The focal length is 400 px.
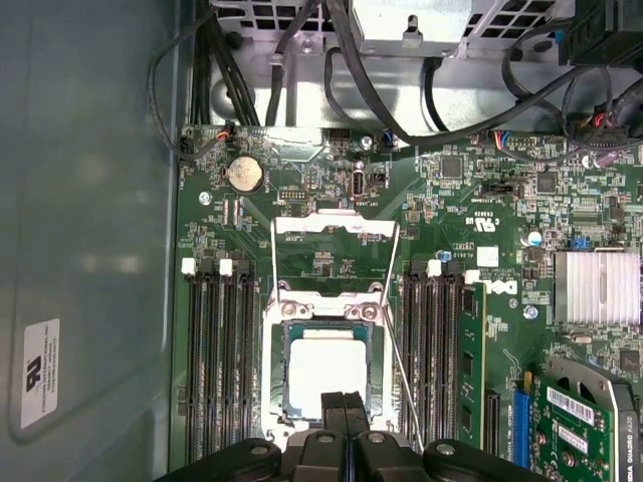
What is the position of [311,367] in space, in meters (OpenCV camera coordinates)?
(-0.004, 0.069, 0.225)

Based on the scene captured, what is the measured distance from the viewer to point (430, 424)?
0.231 meters

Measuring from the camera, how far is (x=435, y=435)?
23.0 centimetres

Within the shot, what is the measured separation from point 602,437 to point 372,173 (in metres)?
0.168

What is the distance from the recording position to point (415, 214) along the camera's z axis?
23.5 centimetres

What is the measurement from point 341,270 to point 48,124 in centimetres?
15.8

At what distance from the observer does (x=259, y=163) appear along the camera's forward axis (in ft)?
0.766

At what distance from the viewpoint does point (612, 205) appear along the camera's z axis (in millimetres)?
238

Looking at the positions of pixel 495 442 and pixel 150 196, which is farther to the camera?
pixel 495 442

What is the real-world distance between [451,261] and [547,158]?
9.3cm

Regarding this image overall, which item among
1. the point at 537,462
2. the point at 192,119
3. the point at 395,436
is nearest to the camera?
the point at 395,436

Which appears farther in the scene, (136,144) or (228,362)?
(228,362)

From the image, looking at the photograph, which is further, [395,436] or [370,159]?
[370,159]

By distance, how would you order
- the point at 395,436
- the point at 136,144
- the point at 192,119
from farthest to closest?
the point at 192,119, the point at 136,144, the point at 395,436

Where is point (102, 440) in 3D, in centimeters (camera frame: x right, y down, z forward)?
(-8.8, 8.0, 16.1)

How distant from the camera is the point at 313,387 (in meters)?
0.223

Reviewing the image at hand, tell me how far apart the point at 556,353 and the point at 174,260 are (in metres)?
0.233

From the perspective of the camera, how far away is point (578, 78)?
22.7 cm

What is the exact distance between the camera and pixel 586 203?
0.239 metres

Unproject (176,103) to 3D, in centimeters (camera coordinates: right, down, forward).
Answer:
(-8.4, -8.3, 23.2)

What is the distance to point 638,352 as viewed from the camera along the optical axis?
235 millimetres

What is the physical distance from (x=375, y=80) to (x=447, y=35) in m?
0.099

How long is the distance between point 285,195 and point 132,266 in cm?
9.4
